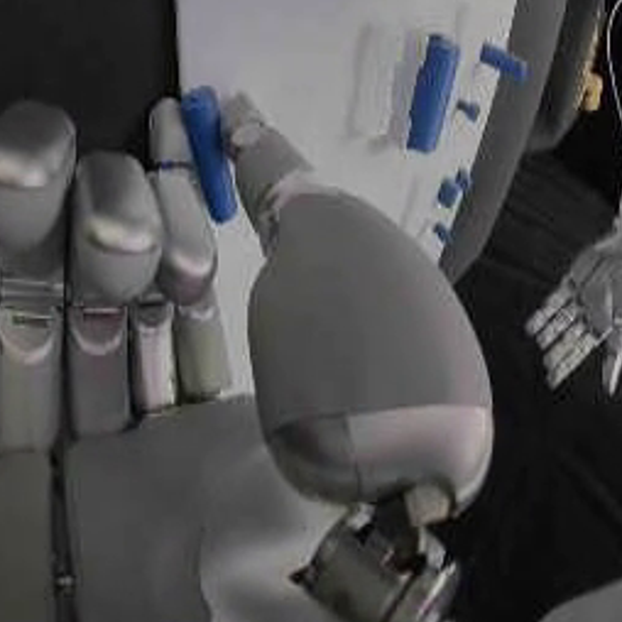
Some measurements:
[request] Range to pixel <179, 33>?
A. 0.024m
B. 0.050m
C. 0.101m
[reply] C
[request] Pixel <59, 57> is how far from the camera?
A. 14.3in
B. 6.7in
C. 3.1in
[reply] C
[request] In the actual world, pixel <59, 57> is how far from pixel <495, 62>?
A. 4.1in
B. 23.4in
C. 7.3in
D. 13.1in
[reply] D
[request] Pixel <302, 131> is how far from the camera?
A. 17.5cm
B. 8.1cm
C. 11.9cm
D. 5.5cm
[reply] A
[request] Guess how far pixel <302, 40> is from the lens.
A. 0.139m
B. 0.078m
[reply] A
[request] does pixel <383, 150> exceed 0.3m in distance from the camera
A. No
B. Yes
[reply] A
